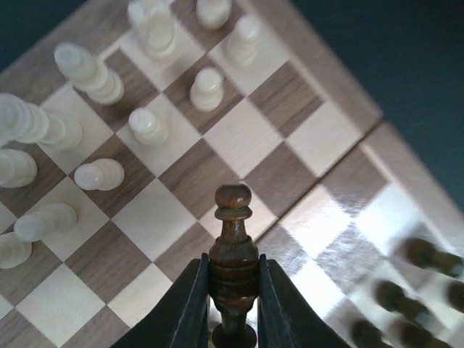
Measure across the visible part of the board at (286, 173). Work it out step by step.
Real size ~ 20.5 cm
Opposite edges: (38, 173), (428, 173)
Size in pixels = 428 - 38 = 390 px
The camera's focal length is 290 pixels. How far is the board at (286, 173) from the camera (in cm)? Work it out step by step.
Depth = focal length * real size / size in pixels = 290 * 20.5 / 390 = 15.2 cm
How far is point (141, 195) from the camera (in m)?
0.141
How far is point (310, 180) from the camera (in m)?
0.150
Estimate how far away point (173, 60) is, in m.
0.141
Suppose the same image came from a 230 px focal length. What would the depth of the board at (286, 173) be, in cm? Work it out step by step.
Depth = focal length * real size / size in pixels = 230 * 20.5 / 390 = 12.1 cm
